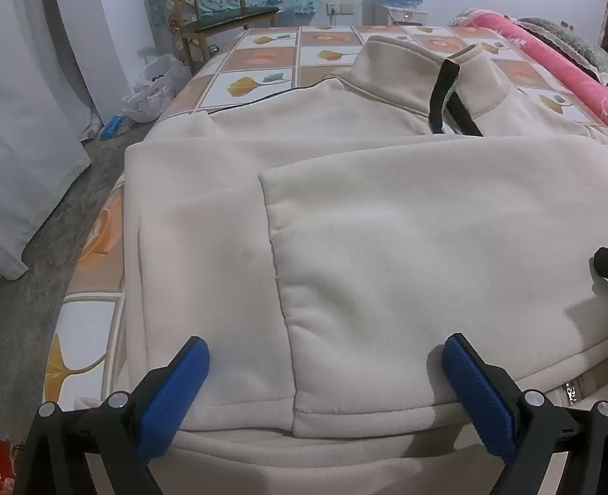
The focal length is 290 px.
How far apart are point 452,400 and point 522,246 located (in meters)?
0.084

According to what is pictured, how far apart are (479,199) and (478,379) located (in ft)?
0.347

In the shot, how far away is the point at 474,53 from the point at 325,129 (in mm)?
172

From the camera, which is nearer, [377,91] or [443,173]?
[443,173]

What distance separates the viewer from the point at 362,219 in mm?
127

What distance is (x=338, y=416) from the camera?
0.284 feet

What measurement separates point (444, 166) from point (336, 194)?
77mm

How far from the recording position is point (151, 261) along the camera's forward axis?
0.123 metres

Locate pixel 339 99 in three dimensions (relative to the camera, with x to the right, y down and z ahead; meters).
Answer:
(0.027, -0.122, 0.220)

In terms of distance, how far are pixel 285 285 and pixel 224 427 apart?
0.058 m

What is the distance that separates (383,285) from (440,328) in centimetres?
2.9

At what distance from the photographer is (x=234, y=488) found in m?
0.077

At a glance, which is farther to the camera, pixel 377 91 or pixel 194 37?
pixel 194 37

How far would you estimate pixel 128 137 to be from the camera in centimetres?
120.7

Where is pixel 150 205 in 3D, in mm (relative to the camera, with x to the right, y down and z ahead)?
(-85, -23, 146)

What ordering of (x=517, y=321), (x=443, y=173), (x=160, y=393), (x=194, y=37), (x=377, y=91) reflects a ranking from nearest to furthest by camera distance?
(x=160, y=393)
(x=517, y=321)
(x=443, y=173)
(x=377, y=91)
(x=194, y=37)

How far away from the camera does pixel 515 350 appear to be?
91 mm

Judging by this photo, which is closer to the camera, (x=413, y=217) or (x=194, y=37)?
(x=413, y=217)

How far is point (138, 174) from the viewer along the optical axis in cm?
16.2

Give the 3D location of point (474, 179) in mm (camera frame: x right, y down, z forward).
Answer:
(101, -42, 151)

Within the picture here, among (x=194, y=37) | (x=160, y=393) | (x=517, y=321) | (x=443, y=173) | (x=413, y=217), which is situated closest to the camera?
(x=160, y=393)

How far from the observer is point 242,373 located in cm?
9.6

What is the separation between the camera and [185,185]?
15.0 cm
